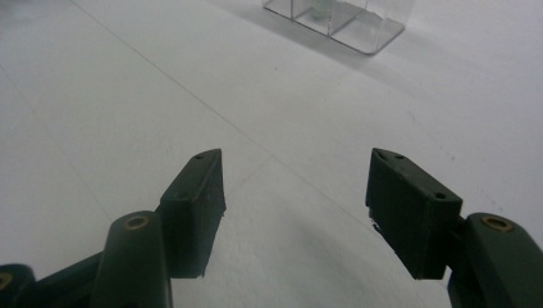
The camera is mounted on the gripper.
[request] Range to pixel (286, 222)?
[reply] 5.9 in
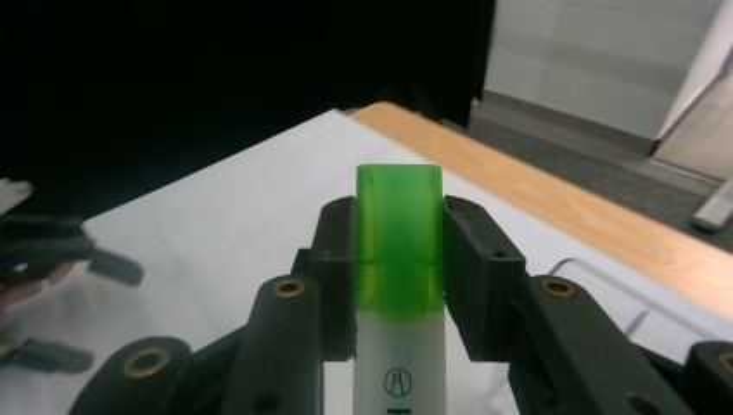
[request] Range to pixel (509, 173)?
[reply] 19.1 in
